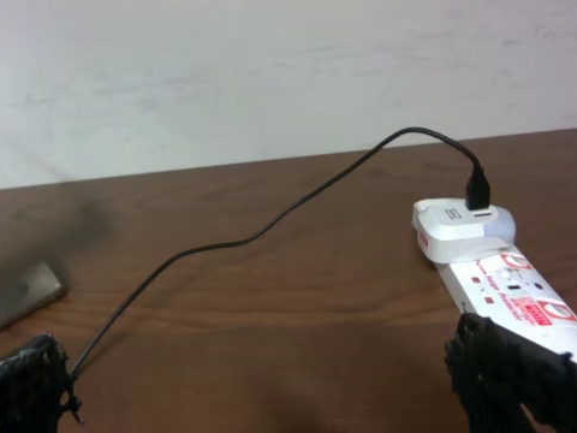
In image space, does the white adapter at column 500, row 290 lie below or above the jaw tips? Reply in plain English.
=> In the photo, the white adapter at column 500, row 290 is above the jaw tips.
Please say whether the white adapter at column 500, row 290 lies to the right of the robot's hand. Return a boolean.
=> true
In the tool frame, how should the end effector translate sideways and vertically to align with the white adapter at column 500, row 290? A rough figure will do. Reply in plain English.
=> In gripper coordinates, pointing the fingers straight at the white adapter at column 500, row 290 calls for a shift of 19 cm right and 10 cm down.
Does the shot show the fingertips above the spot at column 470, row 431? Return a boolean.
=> True.
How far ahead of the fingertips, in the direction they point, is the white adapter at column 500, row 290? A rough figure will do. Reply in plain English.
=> The remaining forward travel before the fingers are even with the white adapter at column 500, row 290 is 16 cm.
